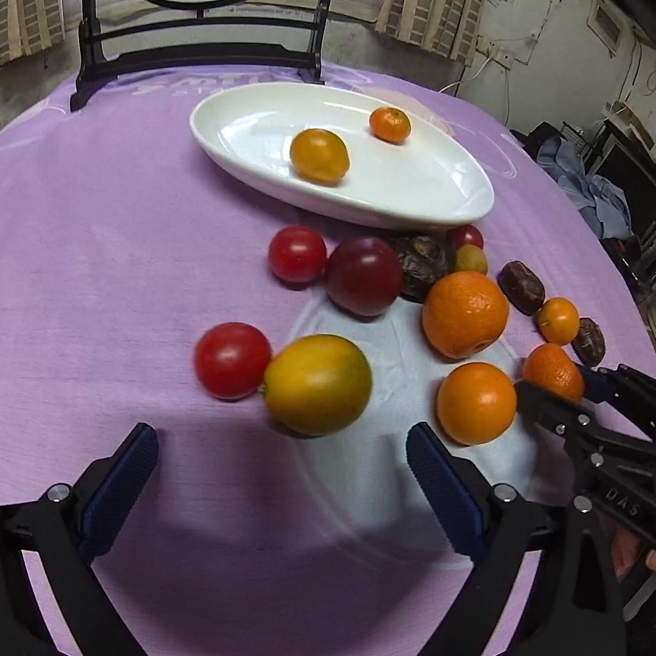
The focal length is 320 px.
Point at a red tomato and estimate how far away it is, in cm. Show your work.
Position in the image: (232, 360)
Edges: (214, 397), (245, 323)
Span in pixels = sqrt((245 - 214)^2 + (397 - 323)^2) = 80 px
Physical span ≈ 3.0 cm
Depth = focal length * physical span / span in pixels = 320 * 3.0 / 80 = 12.0 cm
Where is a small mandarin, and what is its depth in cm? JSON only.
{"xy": [390, 124], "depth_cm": 24.4}
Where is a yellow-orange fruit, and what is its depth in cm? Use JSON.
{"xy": [318, 156], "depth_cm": 17.9}
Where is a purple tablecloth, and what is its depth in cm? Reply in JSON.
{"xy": [80, 233], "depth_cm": 16.3}
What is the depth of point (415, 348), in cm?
15.3
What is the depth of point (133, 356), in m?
0.132
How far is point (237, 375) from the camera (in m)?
0.113
